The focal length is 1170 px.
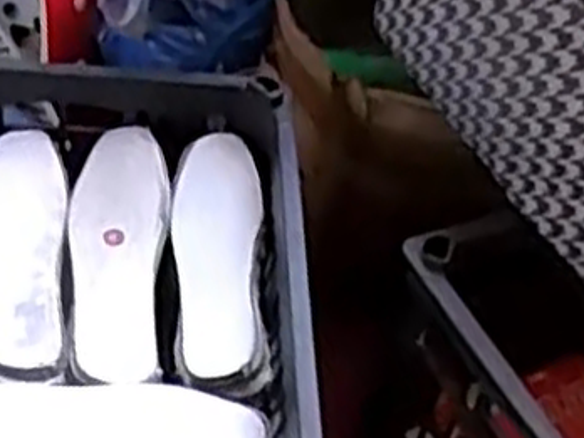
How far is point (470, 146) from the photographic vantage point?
34.11 inches

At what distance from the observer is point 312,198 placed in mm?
991

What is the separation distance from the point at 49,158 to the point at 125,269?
106 millimetres

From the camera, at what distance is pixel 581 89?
28.58 inches

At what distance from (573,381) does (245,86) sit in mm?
364

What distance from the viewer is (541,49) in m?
0.748

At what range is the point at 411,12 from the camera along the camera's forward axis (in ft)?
2.844

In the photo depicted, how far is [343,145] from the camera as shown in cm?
95.3

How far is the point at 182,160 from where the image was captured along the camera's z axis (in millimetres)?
891

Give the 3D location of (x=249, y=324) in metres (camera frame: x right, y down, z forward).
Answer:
(-0.029, 0.071, 0.781)

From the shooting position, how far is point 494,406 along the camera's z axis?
78.0 cm

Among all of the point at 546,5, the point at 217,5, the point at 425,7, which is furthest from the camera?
the point at 217,5

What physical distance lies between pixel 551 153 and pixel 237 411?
26.3 centimetres

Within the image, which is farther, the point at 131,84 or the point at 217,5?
the point at 217,5

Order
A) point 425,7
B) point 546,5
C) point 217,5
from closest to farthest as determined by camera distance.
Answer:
point 546,5 → point 425,7 → point 217,5

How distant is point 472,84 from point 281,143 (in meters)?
0.141

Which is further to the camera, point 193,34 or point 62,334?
point 193,34

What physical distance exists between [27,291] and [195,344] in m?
0.126

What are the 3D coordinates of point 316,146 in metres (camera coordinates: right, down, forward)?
(0.019, -0.059, 0.961)

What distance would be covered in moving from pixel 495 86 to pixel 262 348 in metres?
0.236

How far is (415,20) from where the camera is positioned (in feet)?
2.842

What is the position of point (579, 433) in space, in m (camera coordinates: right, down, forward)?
(0.232, 0.174, 0.957)

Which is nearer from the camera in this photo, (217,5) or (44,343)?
(44,343)
